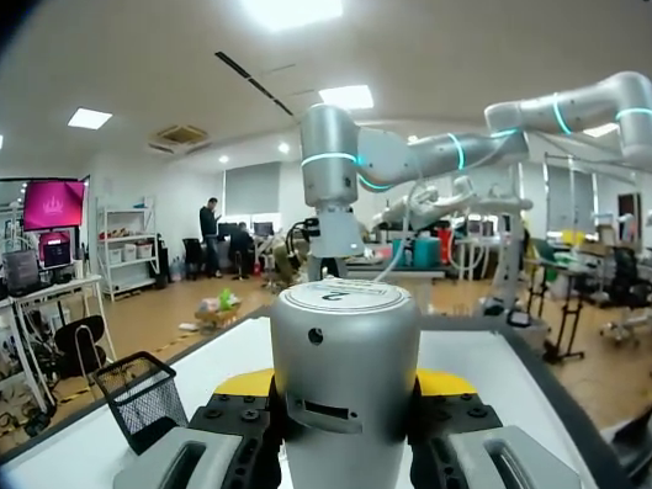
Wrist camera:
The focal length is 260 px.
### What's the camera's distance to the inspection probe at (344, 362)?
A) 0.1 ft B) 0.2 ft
B)

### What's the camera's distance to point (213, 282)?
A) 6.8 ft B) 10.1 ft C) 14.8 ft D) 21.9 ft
C)

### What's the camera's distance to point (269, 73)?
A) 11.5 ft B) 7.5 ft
B)

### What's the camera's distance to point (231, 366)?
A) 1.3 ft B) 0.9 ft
A)

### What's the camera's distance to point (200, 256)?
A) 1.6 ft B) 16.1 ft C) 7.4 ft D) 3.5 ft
B)

